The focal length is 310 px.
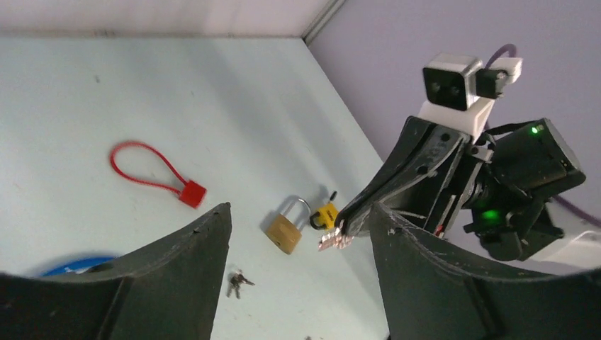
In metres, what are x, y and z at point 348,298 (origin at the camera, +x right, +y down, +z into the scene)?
(0.084, 0.237, 0.561)

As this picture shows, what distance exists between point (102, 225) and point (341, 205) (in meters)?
0.44

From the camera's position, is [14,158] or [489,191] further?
[14,158]

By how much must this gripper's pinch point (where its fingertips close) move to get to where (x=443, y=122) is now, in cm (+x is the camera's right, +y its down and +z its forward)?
(12.5, -6.1, 11.7)

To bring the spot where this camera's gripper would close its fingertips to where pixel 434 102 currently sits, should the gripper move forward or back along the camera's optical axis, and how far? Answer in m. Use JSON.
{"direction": "forward", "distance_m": 0.128}

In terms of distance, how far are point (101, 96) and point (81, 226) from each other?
19.7 cm

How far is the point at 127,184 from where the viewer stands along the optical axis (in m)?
0.41

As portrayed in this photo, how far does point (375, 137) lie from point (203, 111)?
510mm

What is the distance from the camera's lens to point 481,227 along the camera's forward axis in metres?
0.34

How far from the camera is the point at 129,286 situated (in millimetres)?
61

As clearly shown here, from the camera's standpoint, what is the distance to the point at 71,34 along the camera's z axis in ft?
1.50

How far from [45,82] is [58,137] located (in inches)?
3.32

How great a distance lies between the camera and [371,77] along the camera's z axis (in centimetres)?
85.3

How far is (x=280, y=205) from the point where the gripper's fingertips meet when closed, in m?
0.42

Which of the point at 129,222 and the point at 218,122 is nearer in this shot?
the point at 129,222

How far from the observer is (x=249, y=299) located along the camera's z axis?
44.5 centimetres

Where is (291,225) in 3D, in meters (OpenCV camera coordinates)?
(-0.020, 0.097, 0.535)

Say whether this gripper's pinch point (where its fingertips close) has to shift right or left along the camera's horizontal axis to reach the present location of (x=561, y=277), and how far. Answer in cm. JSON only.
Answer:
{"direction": "right", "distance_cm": 3.7}

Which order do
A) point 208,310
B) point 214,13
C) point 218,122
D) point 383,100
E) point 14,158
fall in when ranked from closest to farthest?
point 208,310, point 14,158, point 218,122, point 214,13, point 383,100

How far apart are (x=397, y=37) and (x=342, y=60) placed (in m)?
0.17

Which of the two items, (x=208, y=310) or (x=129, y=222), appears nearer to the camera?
(x=208, y=310)

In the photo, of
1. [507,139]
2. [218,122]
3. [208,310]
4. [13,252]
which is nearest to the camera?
[208,310]

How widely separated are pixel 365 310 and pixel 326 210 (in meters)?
0.20

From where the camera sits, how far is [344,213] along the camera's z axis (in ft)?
0.78

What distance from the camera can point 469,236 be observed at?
83.1cm

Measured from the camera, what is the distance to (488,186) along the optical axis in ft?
1.00

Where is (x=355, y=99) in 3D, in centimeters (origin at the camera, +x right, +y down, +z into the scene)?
(15.3, -20.6, 88.8)
